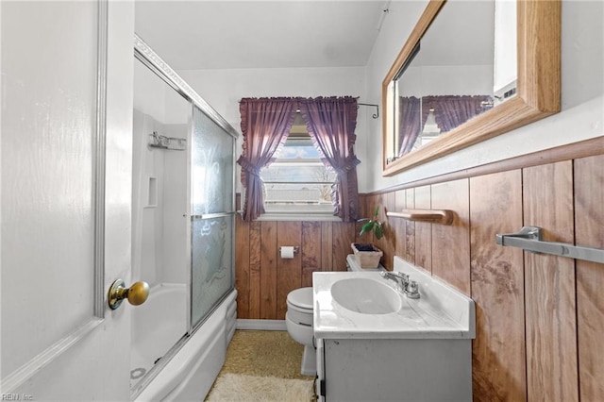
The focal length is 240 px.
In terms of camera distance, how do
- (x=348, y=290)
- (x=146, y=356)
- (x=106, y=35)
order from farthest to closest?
(x=146, y=356)
(x=348, y=290)
(x=106, y=35)

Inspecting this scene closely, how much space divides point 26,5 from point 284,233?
6.29 ft

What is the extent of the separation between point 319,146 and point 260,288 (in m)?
1.38

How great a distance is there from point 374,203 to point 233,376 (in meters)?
1.57

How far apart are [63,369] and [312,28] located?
83.8 inches

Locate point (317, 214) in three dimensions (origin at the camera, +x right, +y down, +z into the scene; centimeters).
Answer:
(15, 13, 223)

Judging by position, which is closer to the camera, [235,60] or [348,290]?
[348,290]

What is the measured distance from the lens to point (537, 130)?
1.79 feet

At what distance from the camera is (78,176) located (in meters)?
0.44

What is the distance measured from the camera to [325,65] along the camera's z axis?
2.20m

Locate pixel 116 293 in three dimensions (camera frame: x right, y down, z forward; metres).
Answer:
(-0.40, 0.20, 0.51)

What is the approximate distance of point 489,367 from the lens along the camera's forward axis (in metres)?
0.69

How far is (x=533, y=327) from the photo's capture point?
1.84 ft

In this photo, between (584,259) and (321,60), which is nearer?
(584,259)

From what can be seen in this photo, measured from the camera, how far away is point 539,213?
1.78 feet

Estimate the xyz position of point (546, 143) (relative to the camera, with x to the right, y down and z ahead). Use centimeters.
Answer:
(54, -13, 53)

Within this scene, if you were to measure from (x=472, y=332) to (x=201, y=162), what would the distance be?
1648 mm

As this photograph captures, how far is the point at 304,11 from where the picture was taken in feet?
5.30

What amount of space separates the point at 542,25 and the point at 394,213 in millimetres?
818

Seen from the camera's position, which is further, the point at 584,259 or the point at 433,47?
the point at 433,47

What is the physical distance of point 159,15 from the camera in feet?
5.48

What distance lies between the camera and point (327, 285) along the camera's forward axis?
1179 millimetres

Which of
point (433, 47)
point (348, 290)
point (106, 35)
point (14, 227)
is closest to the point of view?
point (14, 227)
